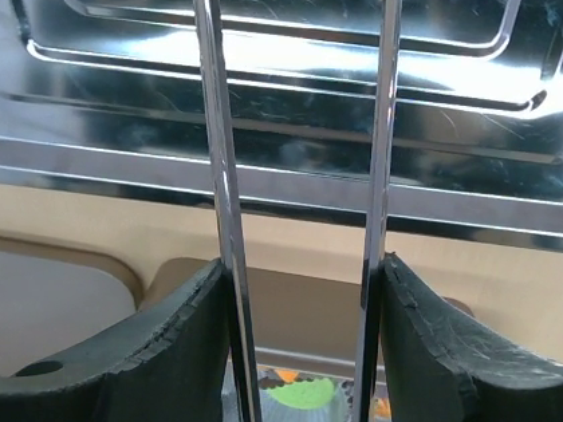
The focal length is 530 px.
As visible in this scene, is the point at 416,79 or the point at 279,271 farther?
the point at 279,271

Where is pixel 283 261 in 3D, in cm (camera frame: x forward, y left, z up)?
(28.7, -0.1, -2.7)

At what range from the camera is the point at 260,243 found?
0.924 ft

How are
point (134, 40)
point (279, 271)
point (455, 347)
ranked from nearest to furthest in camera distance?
point (455, 347) → point (134, 40) → point (279, 271)

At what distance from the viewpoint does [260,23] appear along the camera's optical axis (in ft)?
0.696

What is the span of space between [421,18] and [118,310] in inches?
9.30

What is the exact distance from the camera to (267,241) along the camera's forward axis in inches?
11.03

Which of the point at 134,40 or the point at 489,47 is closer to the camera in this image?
the point at 489,47

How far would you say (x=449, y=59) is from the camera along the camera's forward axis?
0.685ft

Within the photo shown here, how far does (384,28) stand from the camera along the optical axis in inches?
8.08

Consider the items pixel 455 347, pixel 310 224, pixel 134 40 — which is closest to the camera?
pixel 455 347

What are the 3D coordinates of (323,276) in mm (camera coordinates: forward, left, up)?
(290, -23, -36)

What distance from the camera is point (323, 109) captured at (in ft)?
0.754

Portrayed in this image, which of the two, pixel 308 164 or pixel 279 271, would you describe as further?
pixel 279 271

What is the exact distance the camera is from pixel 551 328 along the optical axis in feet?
0.948

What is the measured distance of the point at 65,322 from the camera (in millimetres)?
339

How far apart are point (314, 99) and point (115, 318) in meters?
0.190

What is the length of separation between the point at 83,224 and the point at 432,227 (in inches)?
7.14

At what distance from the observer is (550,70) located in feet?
0.672

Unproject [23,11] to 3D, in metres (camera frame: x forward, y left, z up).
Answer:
(0.224, 0.106, 0.082)

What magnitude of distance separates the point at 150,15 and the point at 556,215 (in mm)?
200

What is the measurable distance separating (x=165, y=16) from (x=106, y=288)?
0.167 m

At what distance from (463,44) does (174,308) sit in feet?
0.528
